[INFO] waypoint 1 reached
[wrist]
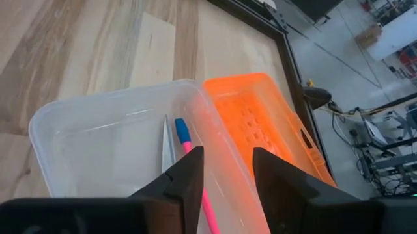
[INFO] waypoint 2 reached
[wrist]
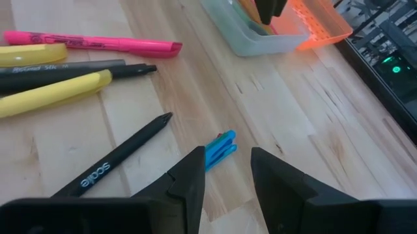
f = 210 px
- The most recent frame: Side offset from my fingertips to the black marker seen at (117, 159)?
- For the black marker seen at (117, 159): 7.1 cm to the left.
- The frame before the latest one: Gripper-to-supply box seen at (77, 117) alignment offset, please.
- Translate 10.6 cm to the left and 0.3 cm up.
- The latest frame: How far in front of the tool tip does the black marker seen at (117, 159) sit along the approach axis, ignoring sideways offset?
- Roughly 2.5 cm.
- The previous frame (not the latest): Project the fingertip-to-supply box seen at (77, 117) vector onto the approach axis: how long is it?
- 4.8 cm.
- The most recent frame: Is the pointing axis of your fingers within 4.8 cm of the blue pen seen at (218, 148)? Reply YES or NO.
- YES.
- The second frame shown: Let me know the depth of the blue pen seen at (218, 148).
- 17.3 cm.
